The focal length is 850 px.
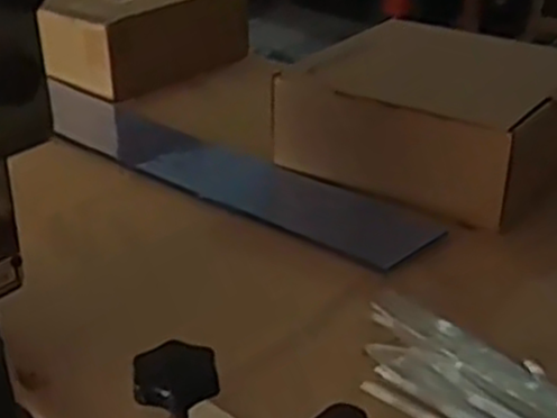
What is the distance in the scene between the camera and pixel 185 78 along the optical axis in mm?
1176

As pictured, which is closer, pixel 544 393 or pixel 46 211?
pixel 544 393

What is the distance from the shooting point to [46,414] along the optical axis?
573mm

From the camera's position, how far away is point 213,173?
0.911 meters

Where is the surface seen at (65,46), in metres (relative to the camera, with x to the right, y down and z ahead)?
(-0.260, -0.196, 1.063)

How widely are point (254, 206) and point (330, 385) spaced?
0.301m

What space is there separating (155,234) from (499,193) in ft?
1.020

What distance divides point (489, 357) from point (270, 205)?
0.306 m

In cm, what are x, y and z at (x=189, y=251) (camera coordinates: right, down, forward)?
(-7.9, 3.8, 75.4)

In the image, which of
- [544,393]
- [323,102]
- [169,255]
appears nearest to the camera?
[544,393]

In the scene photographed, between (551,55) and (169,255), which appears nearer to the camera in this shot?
(169,255)

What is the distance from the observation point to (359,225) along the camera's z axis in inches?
31.01

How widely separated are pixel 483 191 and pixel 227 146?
11.97 inches

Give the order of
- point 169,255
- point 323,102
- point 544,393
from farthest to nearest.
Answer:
point 323,102, point 169,255, point 544,393

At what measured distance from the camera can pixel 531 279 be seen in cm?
69.9

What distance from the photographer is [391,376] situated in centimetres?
60.3

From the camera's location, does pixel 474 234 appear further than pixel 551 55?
No

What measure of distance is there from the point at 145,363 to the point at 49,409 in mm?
266

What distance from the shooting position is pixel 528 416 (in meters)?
0.557

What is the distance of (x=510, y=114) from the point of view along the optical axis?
3.059ft

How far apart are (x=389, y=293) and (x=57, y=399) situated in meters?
0.270

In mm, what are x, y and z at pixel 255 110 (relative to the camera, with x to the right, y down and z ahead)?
(-27, -112, 1001)

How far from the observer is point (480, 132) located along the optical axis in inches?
30.05
